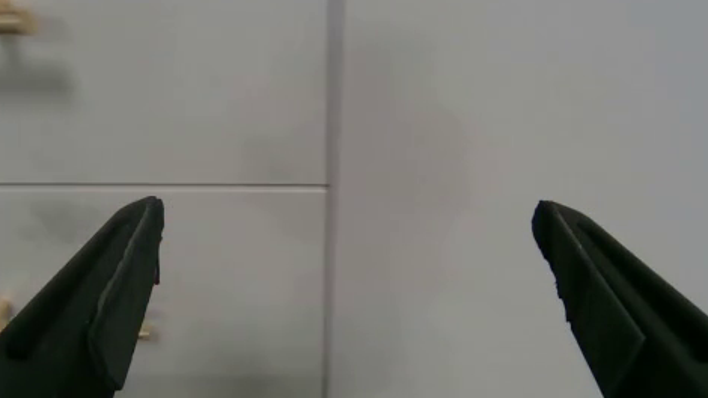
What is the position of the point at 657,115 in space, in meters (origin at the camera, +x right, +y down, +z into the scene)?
(0.145, -0.040, 0.248)

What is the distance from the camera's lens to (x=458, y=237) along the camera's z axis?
0.962ft

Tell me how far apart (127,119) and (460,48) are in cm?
15.4

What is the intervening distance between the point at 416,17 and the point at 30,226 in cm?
23.6

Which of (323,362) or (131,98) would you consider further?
(323,362)

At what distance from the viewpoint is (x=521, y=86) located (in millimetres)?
230

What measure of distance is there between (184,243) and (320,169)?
97 mm

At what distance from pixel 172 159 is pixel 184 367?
0.702 ft

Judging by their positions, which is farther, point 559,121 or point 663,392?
point 559,121

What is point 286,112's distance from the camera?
228mm

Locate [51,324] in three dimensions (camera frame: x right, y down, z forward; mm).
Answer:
(-51, 21, 77)

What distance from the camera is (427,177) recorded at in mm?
260

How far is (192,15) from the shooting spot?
194mm

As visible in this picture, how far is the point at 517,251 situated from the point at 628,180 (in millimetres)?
71

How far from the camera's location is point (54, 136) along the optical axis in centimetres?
22.7

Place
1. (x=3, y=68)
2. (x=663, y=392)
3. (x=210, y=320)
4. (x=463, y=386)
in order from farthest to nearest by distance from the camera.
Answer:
(x=463, y=386) → (x=210, y=320) → (x=3, y=68) → (x=663, y=392)

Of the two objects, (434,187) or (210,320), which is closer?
(434,187)

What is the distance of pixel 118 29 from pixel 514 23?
0.17 metres

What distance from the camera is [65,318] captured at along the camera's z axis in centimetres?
7.9

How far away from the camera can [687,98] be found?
24.5 cm

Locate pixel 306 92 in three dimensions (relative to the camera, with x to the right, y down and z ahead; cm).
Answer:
(-2.2, -4.7, 22.1)

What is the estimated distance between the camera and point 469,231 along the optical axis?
0.29 m

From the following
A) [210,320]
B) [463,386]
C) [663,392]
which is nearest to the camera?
[663,392]
